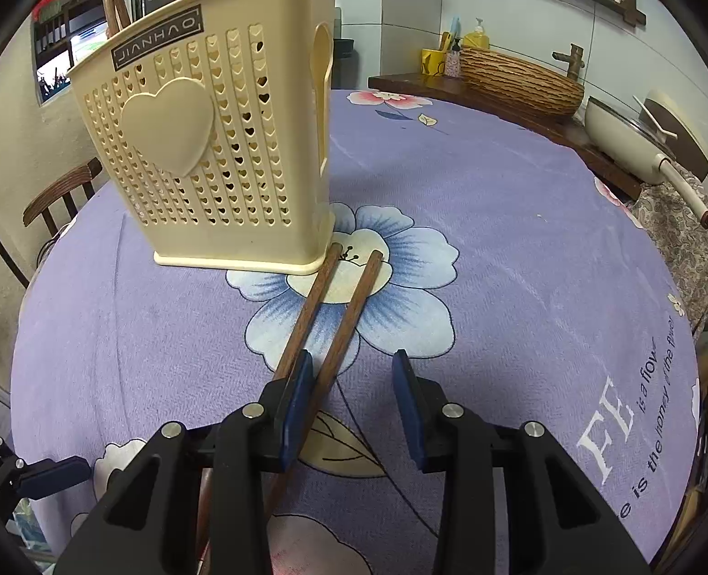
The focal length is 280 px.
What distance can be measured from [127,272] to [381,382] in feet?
0.656

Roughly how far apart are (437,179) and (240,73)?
20.1cm

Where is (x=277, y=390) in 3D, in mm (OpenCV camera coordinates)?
(-27, 36, 91)

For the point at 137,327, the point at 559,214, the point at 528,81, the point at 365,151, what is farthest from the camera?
the point at 528,81

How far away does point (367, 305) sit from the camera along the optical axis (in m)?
0.151

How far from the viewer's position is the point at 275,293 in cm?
15.6

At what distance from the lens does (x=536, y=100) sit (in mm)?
457

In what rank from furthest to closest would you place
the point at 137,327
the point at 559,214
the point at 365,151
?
the point at 365,151 → the point at 559,214 → the point at 137,327

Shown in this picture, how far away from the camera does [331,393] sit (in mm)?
121

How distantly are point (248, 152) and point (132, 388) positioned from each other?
0.139 meters

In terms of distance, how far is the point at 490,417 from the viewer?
10.8cm

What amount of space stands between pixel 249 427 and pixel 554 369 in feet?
0.476

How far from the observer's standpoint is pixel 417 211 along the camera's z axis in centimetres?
20.4

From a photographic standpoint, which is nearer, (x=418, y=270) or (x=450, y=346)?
(x=450, y=346)

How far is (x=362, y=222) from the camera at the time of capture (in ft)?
0.640

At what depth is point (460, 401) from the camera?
11.5cm

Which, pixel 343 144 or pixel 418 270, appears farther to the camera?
pixel 343 144

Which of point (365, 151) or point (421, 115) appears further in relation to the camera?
point (421, 115)

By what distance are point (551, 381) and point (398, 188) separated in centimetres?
18.4

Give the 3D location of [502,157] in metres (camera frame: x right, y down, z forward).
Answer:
(0.181, -0.157, 0.280)

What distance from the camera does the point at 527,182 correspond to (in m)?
0.241

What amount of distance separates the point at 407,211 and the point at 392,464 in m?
0.169

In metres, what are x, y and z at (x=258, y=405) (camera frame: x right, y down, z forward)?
(-0.030, 0.037, 0.078)
